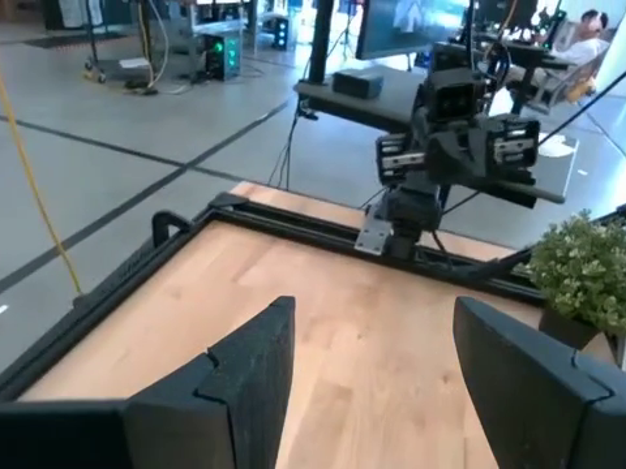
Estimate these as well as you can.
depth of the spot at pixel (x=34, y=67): 446 cm.
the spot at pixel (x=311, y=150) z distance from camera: 341 cm.
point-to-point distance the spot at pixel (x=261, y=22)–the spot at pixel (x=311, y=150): 354 cm.
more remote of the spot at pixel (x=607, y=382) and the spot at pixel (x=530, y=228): The spot at pixel (x=530, y=228).
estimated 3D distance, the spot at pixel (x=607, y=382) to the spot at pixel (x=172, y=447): 6 cm.
